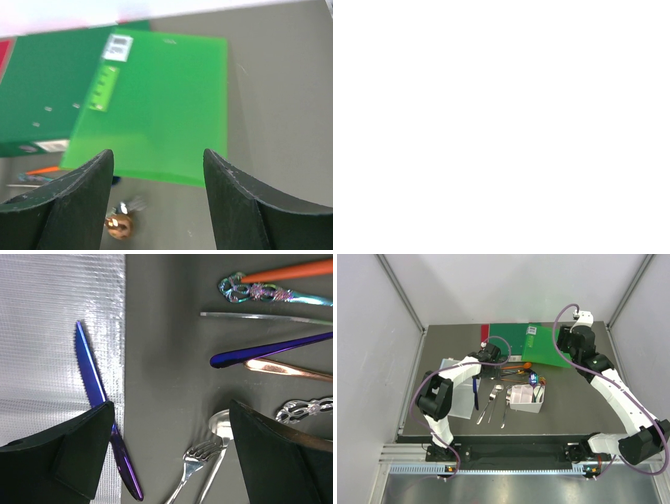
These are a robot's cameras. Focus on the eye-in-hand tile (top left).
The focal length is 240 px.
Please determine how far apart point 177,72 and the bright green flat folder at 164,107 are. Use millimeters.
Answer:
roughly 82 millimeters
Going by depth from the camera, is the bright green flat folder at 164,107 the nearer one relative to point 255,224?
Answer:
no
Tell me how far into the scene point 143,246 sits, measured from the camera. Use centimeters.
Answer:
roughly 39.7 centimeters
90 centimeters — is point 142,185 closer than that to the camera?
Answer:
yes
